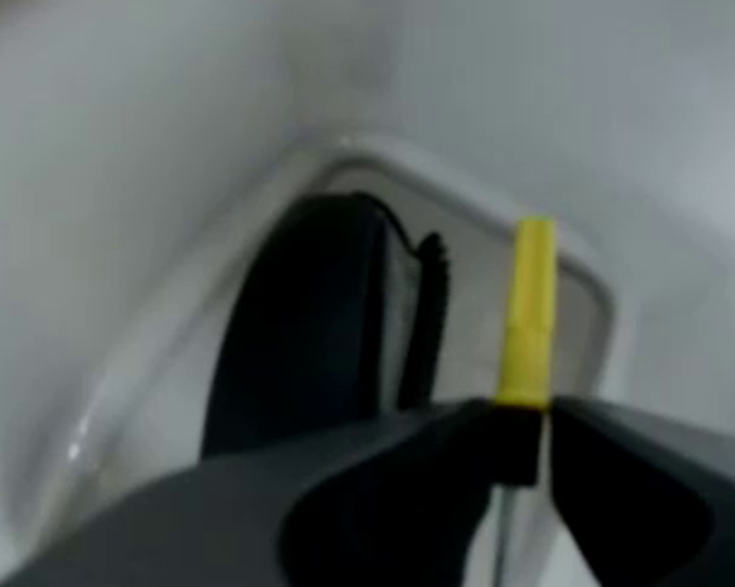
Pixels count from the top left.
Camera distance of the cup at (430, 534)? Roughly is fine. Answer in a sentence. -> I don't see any cup in this image.
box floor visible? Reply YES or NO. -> YES
